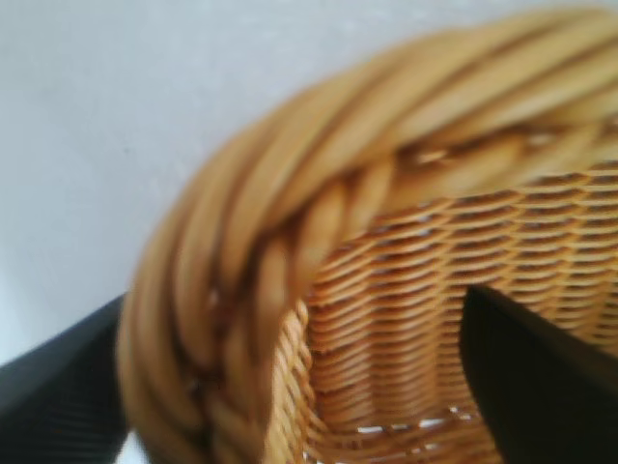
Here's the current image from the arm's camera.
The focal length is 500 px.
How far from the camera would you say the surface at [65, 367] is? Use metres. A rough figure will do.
Around 0.08 m
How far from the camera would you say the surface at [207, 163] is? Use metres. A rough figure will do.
Around 0.16 m
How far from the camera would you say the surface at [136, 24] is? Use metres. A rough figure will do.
Around 0.14 m
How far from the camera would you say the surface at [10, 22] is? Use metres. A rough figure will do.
Around 0.13 m
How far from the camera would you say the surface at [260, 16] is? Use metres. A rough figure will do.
Around 0.14 m
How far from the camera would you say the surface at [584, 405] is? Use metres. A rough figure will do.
Around 0.07 m
